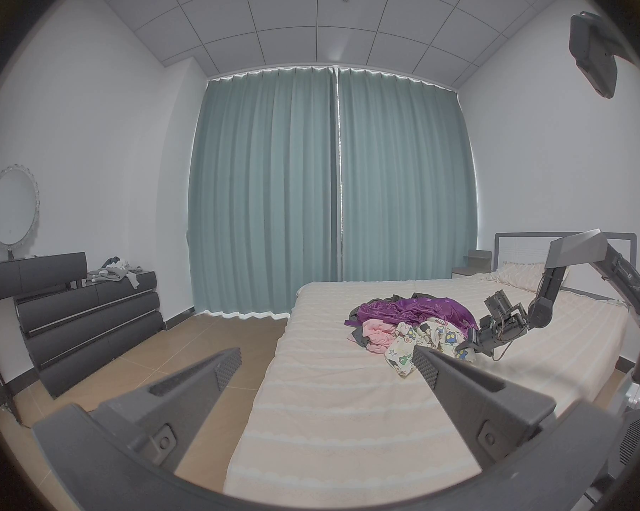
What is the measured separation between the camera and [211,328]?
151.7cm

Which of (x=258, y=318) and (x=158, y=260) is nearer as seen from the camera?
(x=158, y=260)

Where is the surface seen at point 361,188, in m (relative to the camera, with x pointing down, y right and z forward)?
(-0.663, 0.403, 1.724)

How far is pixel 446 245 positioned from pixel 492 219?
0.63 metres

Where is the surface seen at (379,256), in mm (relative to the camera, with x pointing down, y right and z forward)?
(11, 590, 1773)

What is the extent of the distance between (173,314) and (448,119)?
149.81 inches

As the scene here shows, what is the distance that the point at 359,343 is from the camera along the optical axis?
54.9 centimetres

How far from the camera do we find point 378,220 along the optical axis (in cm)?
175.1

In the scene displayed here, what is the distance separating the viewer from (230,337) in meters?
1.40

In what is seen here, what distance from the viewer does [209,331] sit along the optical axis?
1.46 metres

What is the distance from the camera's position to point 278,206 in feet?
5.69

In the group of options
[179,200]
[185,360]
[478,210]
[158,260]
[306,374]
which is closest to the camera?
[306,374]

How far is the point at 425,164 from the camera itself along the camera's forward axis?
1.71m

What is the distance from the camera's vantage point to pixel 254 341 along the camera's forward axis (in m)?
1.36

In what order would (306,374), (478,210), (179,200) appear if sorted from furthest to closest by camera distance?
(478,210) > (179,200) > (306,374)

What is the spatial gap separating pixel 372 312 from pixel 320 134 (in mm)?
1793

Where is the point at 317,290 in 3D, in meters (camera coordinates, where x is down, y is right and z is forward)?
(0.244, -0.017, 1.271)

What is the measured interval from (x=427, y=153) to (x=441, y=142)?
297mm

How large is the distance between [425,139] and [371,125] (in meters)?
0.64

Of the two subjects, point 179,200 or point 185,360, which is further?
point 179,200

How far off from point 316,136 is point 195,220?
1.53 m

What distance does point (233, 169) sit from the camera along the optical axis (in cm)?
169.6
